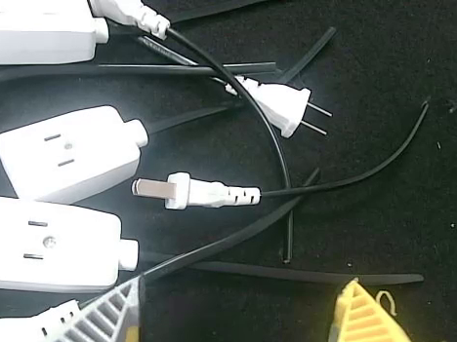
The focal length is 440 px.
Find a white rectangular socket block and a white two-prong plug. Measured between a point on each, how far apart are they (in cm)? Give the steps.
White rectangular socket block: at (31, 246), depth ≈ 15.3 cm
White two-prong plug: at (182, 192), depth ≈ 17.1 cm
Offset across the image ≈ 5.5 cm
Depth offset = 17.1 - 15.3 = 1.8 cm
Distance = √(offset across the image² + depth offset²) = √(5.5² + 1.8²) = 5.8 cm
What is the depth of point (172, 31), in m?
0.201
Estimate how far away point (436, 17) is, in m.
0.270
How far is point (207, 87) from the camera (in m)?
0.215
